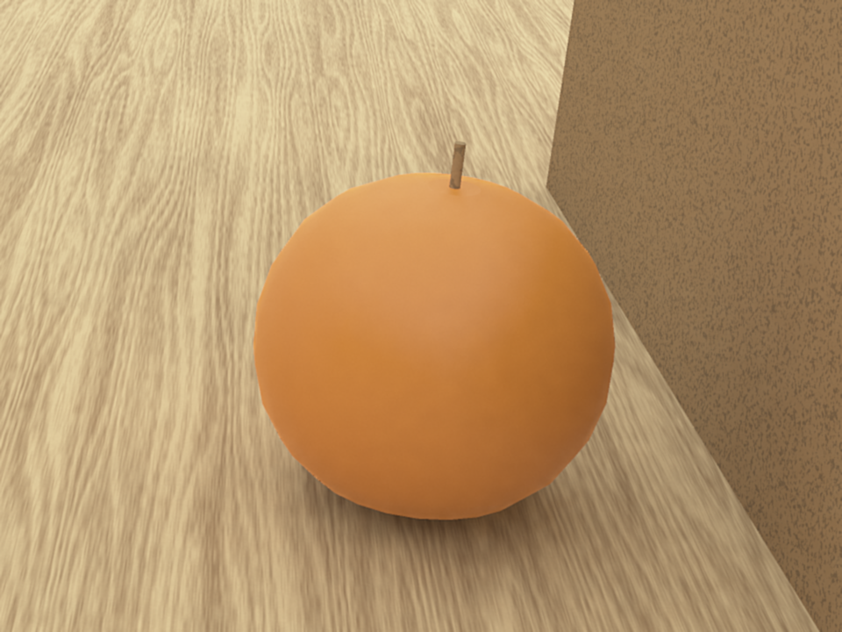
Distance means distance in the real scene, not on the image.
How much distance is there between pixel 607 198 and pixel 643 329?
6.5 centimetres

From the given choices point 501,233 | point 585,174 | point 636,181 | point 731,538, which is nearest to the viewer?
point 501,233

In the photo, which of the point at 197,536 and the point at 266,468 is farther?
the point at 266,468

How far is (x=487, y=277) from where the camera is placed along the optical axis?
360mm

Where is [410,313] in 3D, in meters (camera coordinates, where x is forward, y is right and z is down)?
(0.357, -0.002, 0.000)

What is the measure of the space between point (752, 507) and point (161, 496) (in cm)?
14.1

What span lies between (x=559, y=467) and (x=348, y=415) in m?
0.051

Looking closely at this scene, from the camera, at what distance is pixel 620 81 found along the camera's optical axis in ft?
1.830

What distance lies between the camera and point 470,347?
1.169 feet

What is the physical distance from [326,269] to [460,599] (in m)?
0.075

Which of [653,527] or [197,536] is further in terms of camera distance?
[653,527]

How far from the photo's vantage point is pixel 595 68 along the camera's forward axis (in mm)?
591

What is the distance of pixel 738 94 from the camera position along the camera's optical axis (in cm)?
44.5

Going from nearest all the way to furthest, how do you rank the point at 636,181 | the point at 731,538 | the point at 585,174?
the point at 731,538 → the point at 636,181 → the point at 585,174

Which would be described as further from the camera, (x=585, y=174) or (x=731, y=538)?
(x=585, y=174)

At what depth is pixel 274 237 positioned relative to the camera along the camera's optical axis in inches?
22.23

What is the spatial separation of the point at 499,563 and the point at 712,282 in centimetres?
11.3

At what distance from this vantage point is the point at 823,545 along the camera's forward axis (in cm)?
37.4

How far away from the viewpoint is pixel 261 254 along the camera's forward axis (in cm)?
54.8

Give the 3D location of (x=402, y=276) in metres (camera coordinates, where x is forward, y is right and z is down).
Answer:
(0.360, -0.004, -0.008)

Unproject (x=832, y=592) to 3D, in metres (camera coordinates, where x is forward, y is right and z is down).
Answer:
(0.367, 0.087, 0.059)

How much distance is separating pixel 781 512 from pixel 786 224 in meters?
0.067

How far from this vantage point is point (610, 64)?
572mm
